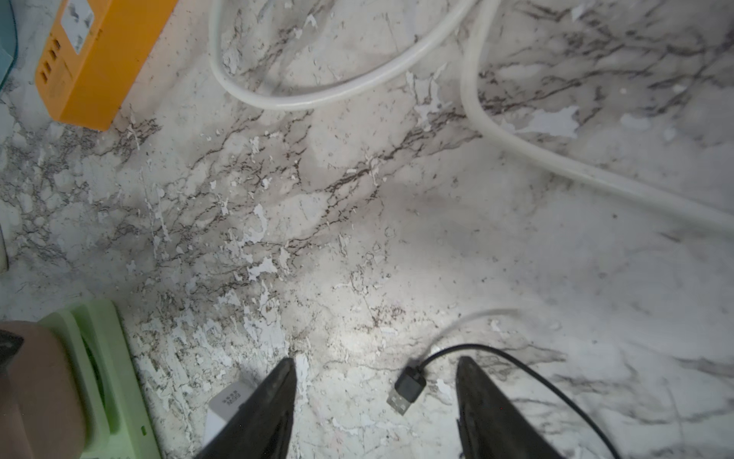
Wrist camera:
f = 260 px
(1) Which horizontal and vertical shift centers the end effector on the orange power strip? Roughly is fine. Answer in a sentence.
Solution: The end effector points straight at the orange power strip after shifting 189mm left and 120mm up.
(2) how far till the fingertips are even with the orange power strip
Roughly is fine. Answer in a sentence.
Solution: The along-axis distance from the fingertips to the orange power strip works out to 153mm.
